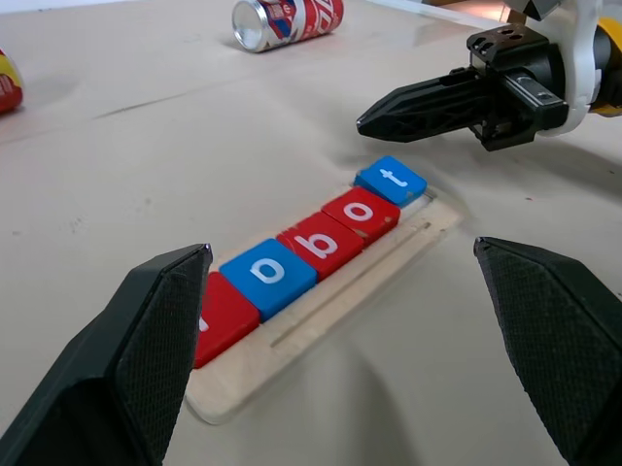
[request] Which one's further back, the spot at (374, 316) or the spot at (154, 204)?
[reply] The spot at (154, 204) is the more distant one.
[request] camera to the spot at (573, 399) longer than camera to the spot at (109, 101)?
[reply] No.
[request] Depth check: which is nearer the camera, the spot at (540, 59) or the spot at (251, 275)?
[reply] The nearer one is the spot at (251, 275).
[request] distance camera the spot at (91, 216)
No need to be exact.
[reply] I'd estimate 192 millimeters.
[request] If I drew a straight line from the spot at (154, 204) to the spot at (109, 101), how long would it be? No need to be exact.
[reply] 147 millimeters
